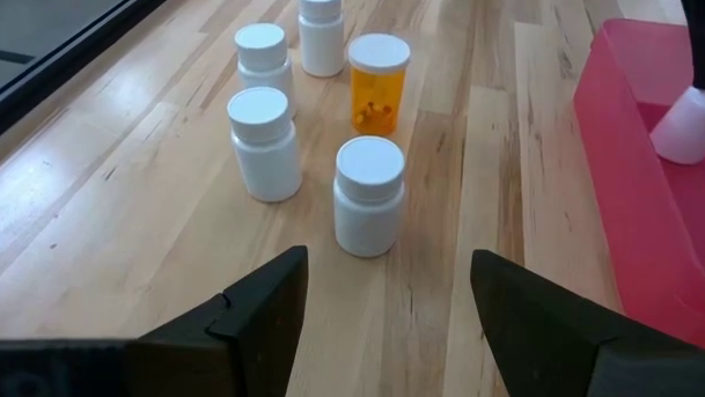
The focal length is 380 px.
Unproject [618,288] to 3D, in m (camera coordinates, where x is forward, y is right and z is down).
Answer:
(0.224, 0.164, 0.056)

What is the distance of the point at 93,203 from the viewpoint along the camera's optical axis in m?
0.26

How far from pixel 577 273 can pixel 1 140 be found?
432 mm

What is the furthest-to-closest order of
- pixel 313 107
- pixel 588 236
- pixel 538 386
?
1. pixel 313 107
2. pixel 588 236
3. pixel 538 386

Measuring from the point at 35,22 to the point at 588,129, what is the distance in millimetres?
2676

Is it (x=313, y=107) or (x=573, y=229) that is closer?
(x=573, y=229)

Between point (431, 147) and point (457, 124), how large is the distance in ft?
0.13

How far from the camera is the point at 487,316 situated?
0.10 m

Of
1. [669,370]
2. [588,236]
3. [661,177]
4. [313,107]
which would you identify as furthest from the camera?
[313,107]

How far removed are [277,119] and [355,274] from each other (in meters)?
0.10

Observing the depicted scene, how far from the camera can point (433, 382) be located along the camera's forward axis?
191 millimetres

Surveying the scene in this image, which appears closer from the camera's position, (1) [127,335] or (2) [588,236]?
(1) [127,335]

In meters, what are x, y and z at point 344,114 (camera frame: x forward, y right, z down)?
(0.326, -0.007, -0.073)

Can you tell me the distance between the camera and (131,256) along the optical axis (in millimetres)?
236

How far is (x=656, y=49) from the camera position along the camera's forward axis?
1.006ft

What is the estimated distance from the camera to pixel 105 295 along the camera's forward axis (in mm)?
220

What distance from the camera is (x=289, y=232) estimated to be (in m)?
0.25

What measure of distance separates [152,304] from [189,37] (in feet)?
0.99

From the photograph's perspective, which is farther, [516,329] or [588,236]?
[588,236]

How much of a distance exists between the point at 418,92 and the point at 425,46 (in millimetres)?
81

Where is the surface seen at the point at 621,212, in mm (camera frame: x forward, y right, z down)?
(231, 170, 9)

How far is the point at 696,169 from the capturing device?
289 millimetres

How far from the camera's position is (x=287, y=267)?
89mm
